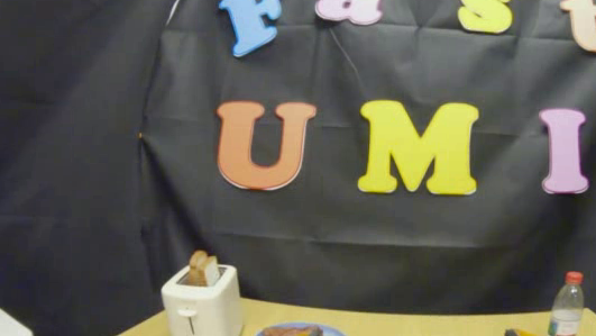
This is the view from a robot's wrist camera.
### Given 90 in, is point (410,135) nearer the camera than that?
yes

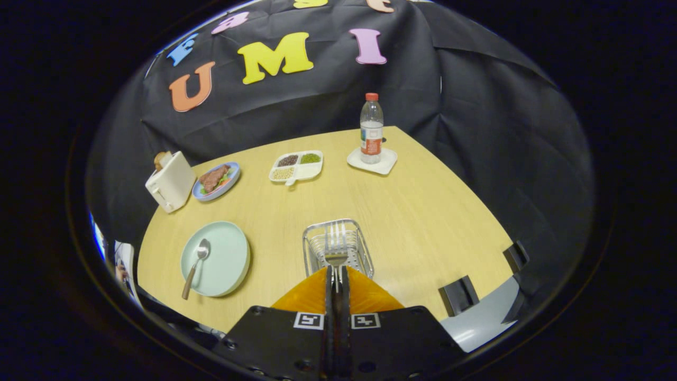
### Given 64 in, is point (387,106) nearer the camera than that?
yes

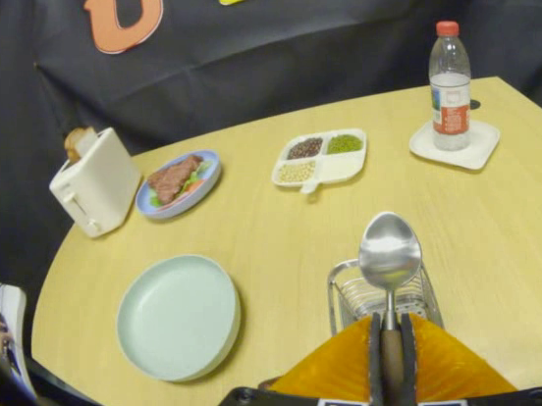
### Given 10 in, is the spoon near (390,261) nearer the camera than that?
yes

